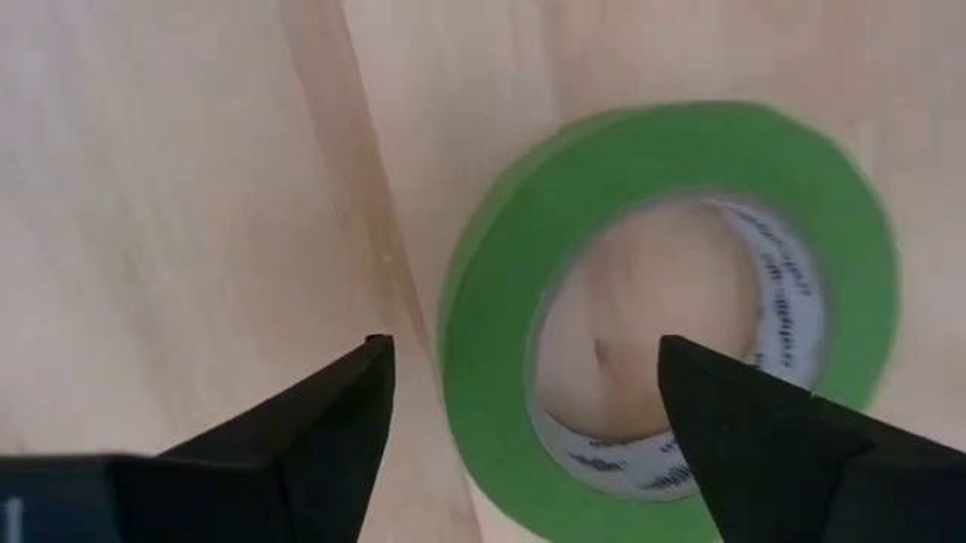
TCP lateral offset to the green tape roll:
right by 4.5 cm
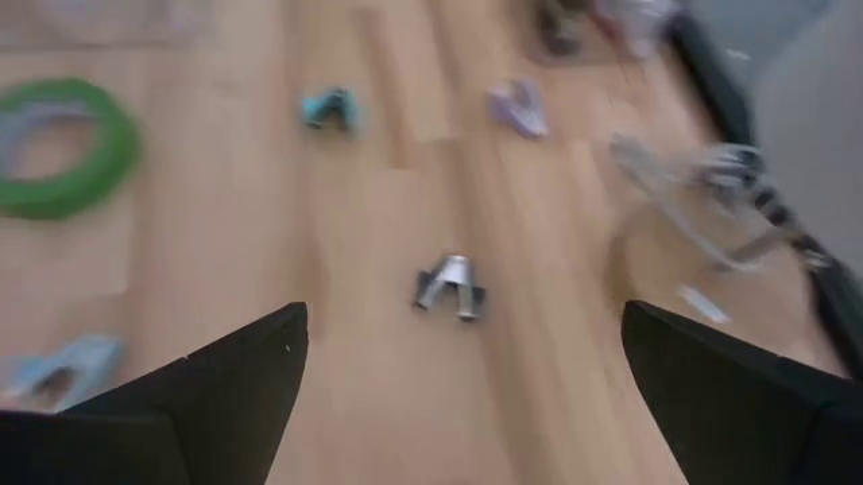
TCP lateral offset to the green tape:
left by 29.2 cm
